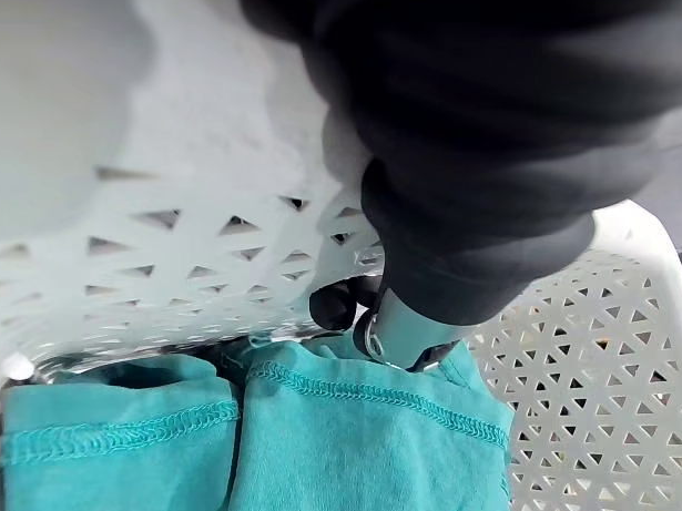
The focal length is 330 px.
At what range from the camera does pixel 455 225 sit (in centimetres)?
6.3

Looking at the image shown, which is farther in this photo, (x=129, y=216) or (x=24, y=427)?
(x=24, y=427)

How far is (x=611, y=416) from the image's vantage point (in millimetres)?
175

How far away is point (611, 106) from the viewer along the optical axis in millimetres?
43

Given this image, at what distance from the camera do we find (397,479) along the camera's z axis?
118mm

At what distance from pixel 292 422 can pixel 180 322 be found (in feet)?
0.176

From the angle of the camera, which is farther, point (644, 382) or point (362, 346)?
point (644, 382)

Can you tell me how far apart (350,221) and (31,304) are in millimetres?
77

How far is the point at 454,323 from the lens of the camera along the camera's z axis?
0.085 meters

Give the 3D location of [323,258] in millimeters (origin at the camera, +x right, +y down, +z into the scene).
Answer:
(-5, 1, 95)

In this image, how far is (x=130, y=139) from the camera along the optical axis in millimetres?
49

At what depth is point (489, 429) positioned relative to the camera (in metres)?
0.147

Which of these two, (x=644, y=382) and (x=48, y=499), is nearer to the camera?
(x=48, y=499)

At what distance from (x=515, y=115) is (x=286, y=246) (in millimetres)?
57

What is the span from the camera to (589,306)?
0.184 metres

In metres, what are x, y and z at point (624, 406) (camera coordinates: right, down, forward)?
(0.150, 0.080, 0.171)

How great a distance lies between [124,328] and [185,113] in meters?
0.081

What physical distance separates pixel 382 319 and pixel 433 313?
19mm

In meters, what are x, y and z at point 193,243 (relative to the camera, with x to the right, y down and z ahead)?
(-0.033, -0.003, 0.075)

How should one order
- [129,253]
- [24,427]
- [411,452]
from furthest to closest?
[411,452] → [24,427] → [129,253]

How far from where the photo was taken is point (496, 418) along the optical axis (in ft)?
0.490

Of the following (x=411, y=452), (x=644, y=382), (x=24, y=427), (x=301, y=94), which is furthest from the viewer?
(x=644, y=382)
